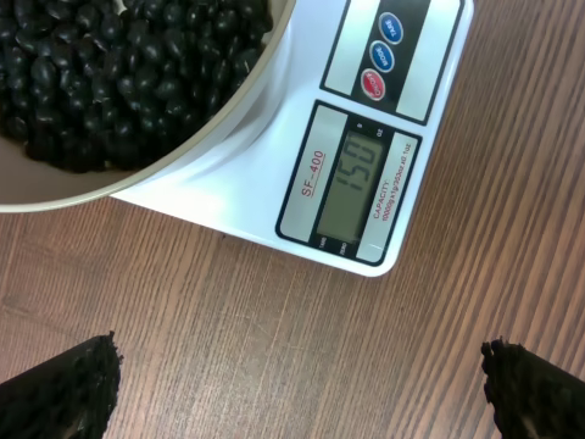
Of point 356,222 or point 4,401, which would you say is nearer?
point 4,401

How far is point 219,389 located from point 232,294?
0.170 feet

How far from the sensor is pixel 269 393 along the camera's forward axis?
21.1cm

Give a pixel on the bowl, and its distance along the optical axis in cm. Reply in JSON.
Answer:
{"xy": [204, 142], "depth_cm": 11.4}

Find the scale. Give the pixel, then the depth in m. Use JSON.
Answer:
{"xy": [436, 112], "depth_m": 0.190}

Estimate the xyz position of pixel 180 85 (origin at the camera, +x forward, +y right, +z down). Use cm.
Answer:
(15.5, -4.3, -5.2)

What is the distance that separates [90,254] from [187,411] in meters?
0.099

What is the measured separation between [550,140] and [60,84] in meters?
0.232

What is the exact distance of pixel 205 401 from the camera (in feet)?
0.701

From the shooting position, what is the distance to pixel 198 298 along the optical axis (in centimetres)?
21.4

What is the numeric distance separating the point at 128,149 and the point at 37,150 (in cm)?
3.7

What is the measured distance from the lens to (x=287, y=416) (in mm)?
211

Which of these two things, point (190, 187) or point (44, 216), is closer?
point (190, 187)

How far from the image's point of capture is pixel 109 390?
0.093m

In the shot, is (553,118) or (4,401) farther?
(553,118)

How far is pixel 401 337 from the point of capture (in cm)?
20.7

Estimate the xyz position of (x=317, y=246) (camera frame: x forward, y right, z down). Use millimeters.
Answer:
(190, 12, 13)

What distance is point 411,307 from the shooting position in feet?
0.677

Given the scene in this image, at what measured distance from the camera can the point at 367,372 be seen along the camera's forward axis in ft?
0.682
